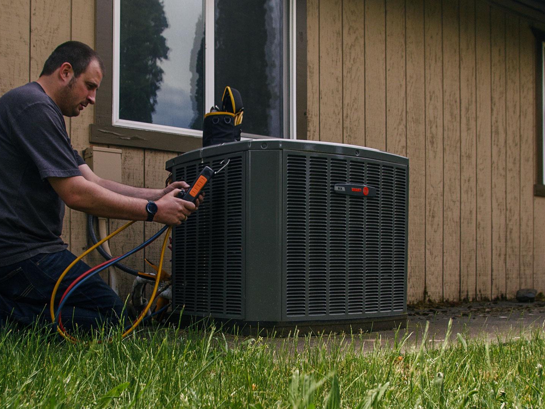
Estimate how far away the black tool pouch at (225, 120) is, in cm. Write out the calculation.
Opposite edges: (226, 86), (220, 143)
Physical size ≈ 29.0 cm
Size in the image = √((226 − 220)² + (143 − 86)²) = 57 px
Focal length ≈ 590 px
Depth = focal length × physical size / size in the image = 590 × 29.0 / 57 = 300.2 cm
